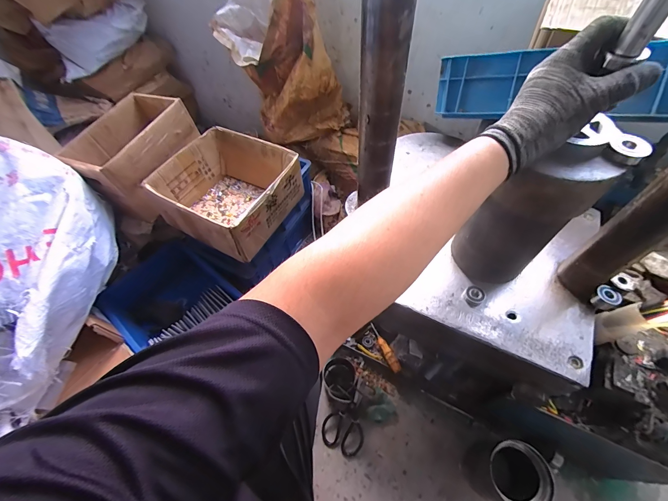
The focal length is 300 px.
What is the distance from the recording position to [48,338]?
674 mm

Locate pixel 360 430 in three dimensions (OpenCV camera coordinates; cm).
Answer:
(6.9, 47.4, 78.6)

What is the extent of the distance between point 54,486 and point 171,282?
3.289ft

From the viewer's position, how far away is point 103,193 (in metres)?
0.809

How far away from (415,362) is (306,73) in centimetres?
94.0

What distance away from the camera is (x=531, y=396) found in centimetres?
52.6

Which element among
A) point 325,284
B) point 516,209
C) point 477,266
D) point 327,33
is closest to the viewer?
point 325,284

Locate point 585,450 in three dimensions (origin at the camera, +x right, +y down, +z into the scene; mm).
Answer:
(555, 441, 659)

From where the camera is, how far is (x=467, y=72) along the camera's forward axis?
65.3cm

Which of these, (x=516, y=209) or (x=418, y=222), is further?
(x=516, y=209)

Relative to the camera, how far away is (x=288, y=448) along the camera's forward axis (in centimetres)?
43.7

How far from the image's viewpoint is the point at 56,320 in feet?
2.186

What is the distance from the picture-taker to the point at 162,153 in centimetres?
85.4

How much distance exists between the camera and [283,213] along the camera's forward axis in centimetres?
82.2

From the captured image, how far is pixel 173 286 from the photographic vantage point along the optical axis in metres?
1.045

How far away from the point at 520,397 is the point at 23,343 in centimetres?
92.9

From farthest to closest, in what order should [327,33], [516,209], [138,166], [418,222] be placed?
[327,33]
[138,166]
[516,209]
[418,222]

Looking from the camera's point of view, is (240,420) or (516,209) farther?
(516,209)

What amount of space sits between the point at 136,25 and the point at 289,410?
63.42 inches

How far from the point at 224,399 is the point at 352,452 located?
74.2 cm

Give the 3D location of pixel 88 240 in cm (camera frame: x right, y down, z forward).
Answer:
(-55.9, -2.2, 67.8)

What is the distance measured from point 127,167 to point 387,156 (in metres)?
0.678

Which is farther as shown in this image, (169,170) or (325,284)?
(169,170)
